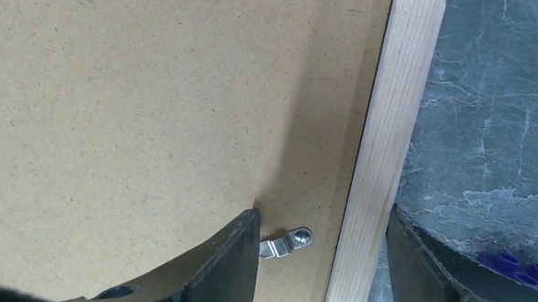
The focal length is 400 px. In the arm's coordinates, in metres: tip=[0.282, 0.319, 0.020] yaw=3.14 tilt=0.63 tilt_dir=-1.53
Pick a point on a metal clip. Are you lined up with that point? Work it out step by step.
Metal clip: at (278, 247)
Where the gripper would land, going straight down: (323, 210)
Offset right in the image ≈ -0.017 m
Offset up in the image ≈ -0.014 m
Image right, in the arm's axes = (cos(yaw), sin(yaw)) = (cos(3.14), sin(3.14)) = (-1.000, 0.002)
Image up, in the arm's axes = (-sin(yaw), cos(yaw)) = (-0.002, -1.000)
Move = offset right × image right + offset up × image up = -0.017 × (-1.000, 0.002) + (-0.014) × (-0.002, -1.000) = (0.017, 0.014) m
Goal = tip + move = (0.282, 0.319) + (0.017, 0.014) = (0.299, 0.333) m
Length of the move = √(0.017² + 0.014²) = 0.022 m
Lined up (within 0.02 m)? 0.022 ≥ 0.02, so no
